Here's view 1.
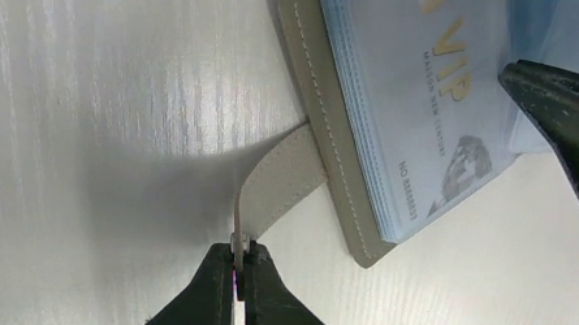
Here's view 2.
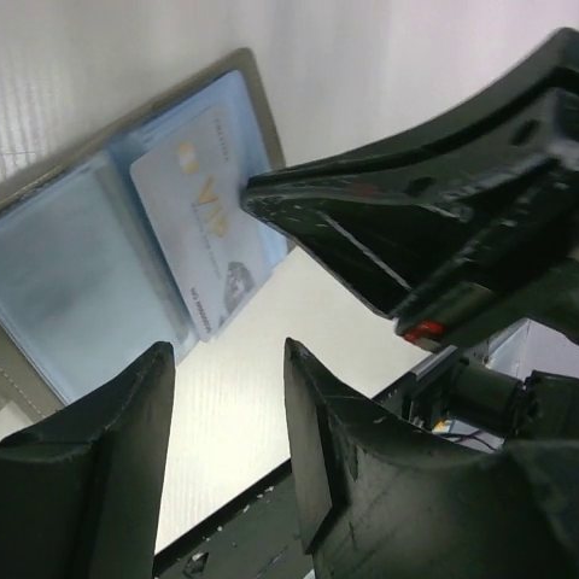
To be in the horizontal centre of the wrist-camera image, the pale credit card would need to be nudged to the right.
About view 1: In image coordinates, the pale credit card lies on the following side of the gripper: right.
